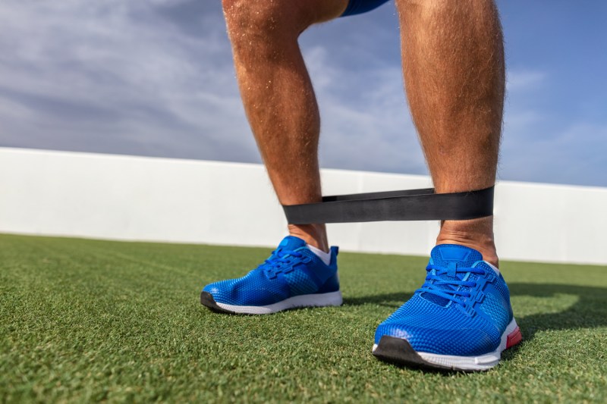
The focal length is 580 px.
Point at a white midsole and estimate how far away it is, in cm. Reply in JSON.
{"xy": [470, 360], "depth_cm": 66.6}
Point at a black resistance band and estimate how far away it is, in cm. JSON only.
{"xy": [394, 206], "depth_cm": 83.2}
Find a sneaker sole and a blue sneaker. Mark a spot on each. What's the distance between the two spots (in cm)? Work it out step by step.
Sneaker sole: pixel (444, 361), depth ~ 65.1 cm
Blue sneaker: pixel (451, 317), depth ~ 71.1 cm
Gap across the image ~ 4.5 cm
Depth gap = 71.1 - 65.1 = 6.0 cm
Straight-line distance = sqrt(gap across the image**2 + depth gap**2) = sqrt(4.5**2 + 6.0**2) = 7.5 cm
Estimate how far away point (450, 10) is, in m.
0.767
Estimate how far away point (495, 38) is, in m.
0.781
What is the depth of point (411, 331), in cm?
66.3
